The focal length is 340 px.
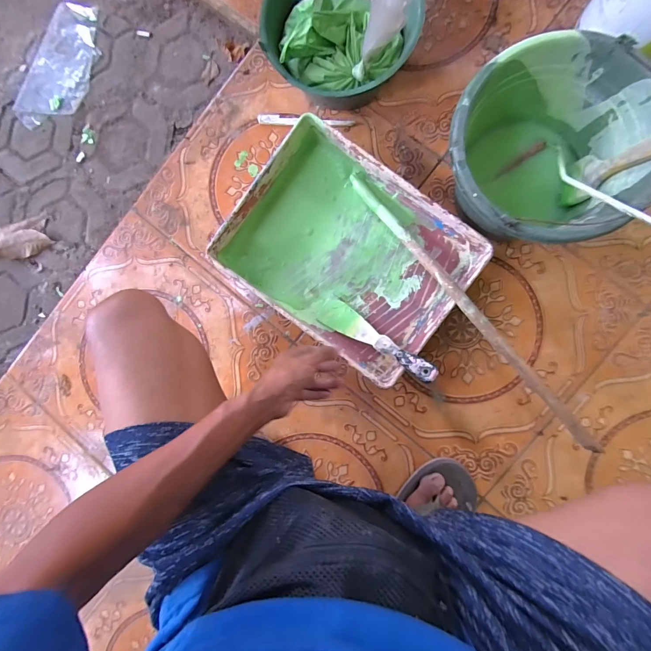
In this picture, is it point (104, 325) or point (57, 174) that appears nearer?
point (104, 325)

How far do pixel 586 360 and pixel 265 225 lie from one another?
22.46 inches

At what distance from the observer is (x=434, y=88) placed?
1.916ft

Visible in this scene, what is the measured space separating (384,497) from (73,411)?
600mm

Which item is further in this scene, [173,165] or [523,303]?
[173,165]

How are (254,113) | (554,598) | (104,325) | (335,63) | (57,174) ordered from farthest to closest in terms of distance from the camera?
(57,174)
(254,113)
(335,63)
(104,325)
(554,598)

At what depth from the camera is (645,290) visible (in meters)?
0.55

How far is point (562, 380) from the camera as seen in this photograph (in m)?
0.55

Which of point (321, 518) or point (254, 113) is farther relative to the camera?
point (254, 113)

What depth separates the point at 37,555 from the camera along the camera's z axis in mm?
243

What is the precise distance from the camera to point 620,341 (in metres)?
0.54

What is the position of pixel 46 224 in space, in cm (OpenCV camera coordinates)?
(-57.6, -20.9, 69.2)

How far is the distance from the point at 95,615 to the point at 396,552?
2.180ft

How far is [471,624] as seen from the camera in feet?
1.03

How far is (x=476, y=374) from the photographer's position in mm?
568

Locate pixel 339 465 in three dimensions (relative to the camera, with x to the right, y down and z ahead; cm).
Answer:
(2.4, 24.1, 58.4)

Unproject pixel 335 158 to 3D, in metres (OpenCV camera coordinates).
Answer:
(0.016, -0.284, 0.575)

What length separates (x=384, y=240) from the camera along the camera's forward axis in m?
0.56

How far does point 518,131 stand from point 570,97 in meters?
0.07

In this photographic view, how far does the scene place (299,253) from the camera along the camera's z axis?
579 mm

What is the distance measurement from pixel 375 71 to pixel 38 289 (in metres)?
0.75

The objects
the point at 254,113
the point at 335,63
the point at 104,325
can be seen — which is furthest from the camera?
the point at 254,113

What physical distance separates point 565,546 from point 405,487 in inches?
9.97
